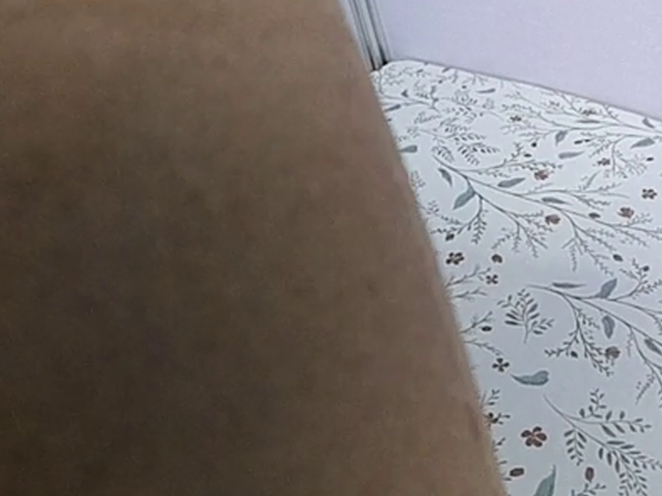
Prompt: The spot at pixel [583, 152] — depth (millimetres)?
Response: about 587 millimetres

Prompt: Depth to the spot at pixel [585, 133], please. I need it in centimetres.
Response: about 61.3 centimetres

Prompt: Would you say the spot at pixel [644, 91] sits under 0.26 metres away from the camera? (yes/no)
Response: no

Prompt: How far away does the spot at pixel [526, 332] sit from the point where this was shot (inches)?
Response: about 17.1 inches

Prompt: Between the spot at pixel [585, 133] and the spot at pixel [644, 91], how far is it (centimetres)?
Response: about 9.6 centimetres

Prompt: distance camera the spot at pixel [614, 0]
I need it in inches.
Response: about 22.0 inches

